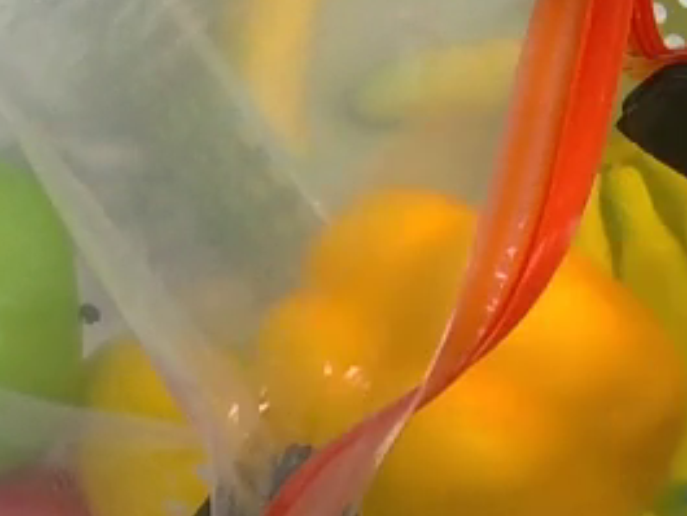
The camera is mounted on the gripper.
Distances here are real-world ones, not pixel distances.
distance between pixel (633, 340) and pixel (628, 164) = 0.041 m.
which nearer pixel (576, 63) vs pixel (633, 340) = Pixel (576, 63).
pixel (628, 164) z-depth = 0.190 m.
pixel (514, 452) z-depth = 0.151 m.
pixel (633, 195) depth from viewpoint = 0.189 m.
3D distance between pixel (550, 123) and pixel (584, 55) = 0.009 m.
